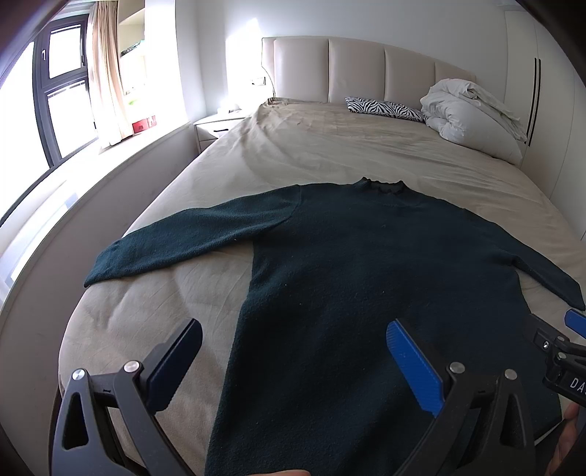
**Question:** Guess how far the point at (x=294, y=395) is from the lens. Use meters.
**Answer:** approx. 0.179 m

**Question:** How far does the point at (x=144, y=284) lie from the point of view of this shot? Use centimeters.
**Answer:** approx. 26.8 cm

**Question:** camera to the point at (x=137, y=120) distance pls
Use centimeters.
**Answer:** approx. 168.2 cm

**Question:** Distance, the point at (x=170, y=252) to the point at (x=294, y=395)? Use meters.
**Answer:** approx. 0.265 m

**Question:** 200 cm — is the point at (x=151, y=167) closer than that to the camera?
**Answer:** yep

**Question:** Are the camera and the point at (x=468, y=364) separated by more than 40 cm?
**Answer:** nope

